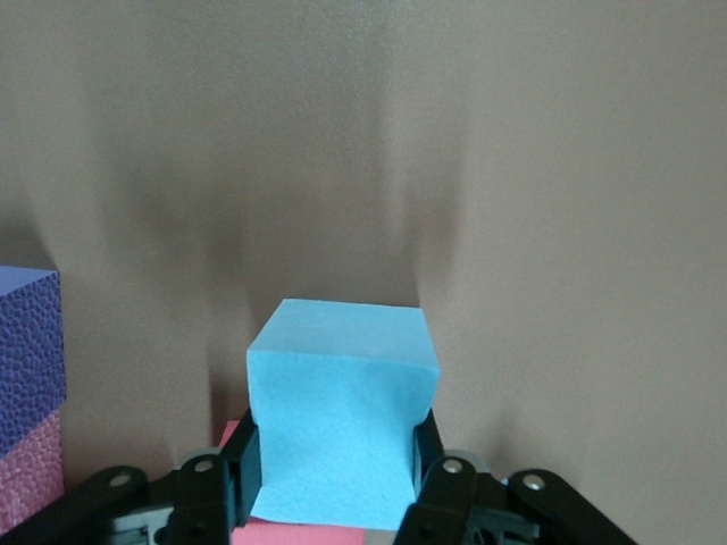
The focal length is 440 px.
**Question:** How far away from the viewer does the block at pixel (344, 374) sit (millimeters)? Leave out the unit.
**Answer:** 132

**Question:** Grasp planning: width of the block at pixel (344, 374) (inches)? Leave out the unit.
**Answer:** 2.1

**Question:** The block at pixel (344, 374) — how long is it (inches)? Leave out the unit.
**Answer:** 3.1

